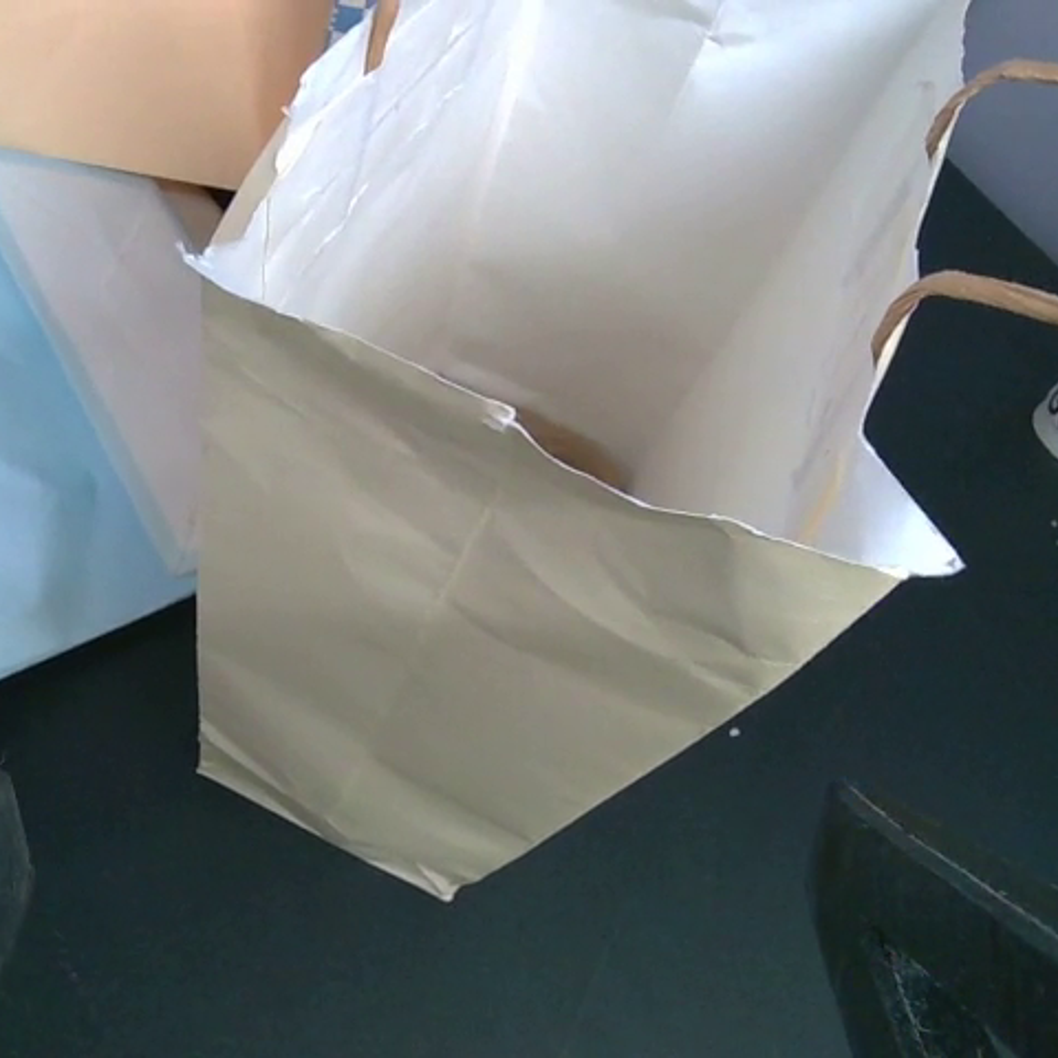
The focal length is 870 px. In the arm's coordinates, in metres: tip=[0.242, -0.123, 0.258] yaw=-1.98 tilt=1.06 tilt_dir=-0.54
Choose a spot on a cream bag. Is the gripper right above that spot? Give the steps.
Cream bag: pixel (620, 221)
Where the gripper would land: (265, 1028)
Gap right in the image ≈ 0.092 m
Gap up in the image ≈ 0.249 m
Image right, in the arm's axes = (cos(yaw), sin(yaw)) = (cos(-1.98), sin(-1.98)) = (-0.398, -0.917)
Image up, in the arm's axes = (-sin(yaw), cos(yaw)) = (0.917, -0.398)
Move = gap right × image right + gap up × image up = 0.092 × (-0.398, -0.917) + 0.249 × (0.917, -0.398) = (0.192, -0.183) m
Goal = tip + move = (0.242, -0.123) + (0.192, -0.183) = (0.434, -0.306) m
Distance to move = √(0.192² + (-0.183)²) = 0.265 m
Lined up (within 0.02 m)? 0.265 ≥ 0.02, so no
